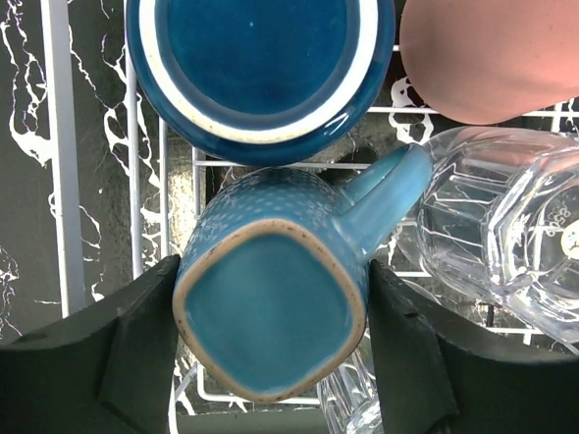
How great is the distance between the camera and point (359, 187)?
14.2cm

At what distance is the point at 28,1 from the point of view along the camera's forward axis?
0.208 metres

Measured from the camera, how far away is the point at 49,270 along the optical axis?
22.8cm

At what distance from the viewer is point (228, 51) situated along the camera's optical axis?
115 millimetres

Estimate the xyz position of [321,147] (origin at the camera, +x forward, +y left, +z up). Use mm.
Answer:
(124, -10, 22)

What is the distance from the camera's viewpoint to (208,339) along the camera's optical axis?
4.23 inches

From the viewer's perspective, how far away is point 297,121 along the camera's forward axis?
0.115 metres

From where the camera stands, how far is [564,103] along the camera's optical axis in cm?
22.3

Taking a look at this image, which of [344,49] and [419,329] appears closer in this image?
[419,329]

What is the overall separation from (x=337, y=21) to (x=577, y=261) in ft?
0.349

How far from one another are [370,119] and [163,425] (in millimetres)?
183

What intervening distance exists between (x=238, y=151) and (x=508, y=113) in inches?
4.97

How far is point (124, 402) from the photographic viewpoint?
0.080m

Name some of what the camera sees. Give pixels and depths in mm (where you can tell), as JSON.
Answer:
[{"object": "mug", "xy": [272, 320], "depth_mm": 107}, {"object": "rack", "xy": [56, 180]}]

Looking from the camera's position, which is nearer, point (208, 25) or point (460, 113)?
point (208, 25)

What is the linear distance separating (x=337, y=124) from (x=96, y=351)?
88mm

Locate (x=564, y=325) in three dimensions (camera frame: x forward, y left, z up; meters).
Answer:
(0.124, -0.090, -0.035)

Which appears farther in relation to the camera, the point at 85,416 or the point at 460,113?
the point at 460,113
